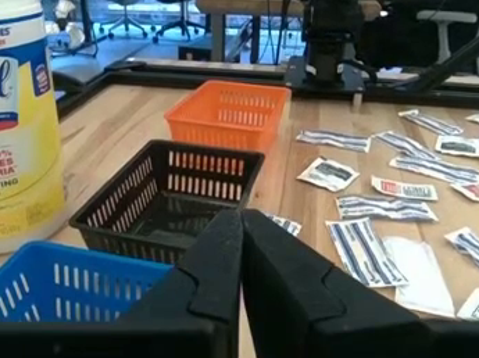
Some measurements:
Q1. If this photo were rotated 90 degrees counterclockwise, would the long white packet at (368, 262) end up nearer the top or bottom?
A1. Top

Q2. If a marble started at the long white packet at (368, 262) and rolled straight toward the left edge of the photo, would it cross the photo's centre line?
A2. Yes

